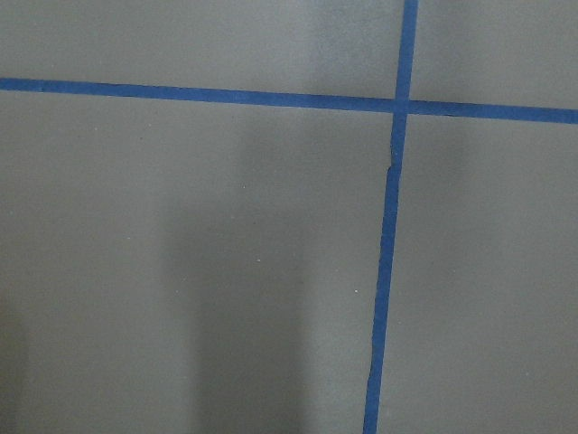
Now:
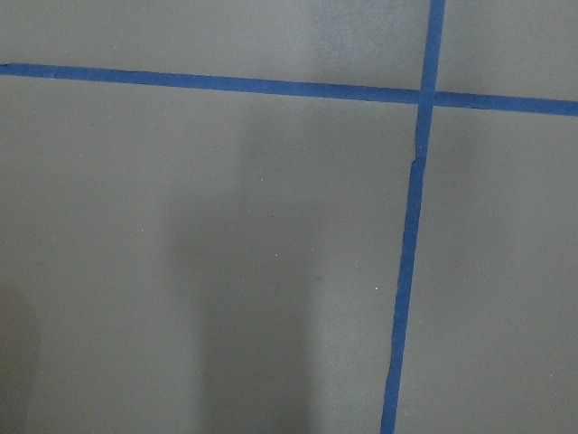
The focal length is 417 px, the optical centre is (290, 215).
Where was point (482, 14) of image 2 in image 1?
[453, 26]
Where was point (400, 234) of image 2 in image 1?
[378, 238]
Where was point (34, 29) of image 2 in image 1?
[22, 44]
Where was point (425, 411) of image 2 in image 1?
[406, 411]
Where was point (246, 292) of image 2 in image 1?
[230, 297]
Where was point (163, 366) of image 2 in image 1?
[150, 371]
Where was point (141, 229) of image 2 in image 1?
[127, 237]
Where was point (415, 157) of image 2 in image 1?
[391, 164]
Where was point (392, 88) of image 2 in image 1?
[368, 97]
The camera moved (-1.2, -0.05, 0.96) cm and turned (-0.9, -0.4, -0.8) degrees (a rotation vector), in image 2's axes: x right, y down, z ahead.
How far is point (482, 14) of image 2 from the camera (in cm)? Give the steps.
Same point in image 1: (453, 26)
Lens distortion: small
With the camera's turn undone = (453, 26) rotated by (0.9, 0.4, 0.8) degrees = (460, 20)
Disparity in x = 460 - 482 = -22 px
Pixels from centre = 460 - 290 = 170 px
Depth = (focal length * move right - pixels from centre * move ahead) / disparity = (417 * (-1.2) - 170 * 0.96) / (-22) = (-500.4 - 163.2) / (-22) = -663.6 / (-22) = 30.2 cm
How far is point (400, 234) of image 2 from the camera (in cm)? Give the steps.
Same point in image 1: (378, 238)
Lens distortion: small
With the camera's turn undone = (378, 238) rotated by (0.9, 0.4, 0.8) degrees = (381, 233)
Disparity in x = 381 - 400 = -19 px
Pixels from centre = 381 - 290 = 91 px
Depth = (focal length * move right - pixels from centre * move ahead) / disparity = (417 * (-1.2) - 91 * 0.96) / (-19) = (-500.4 - 87.36) / (-19) = -587.76 / (-19) = 30.9 cm
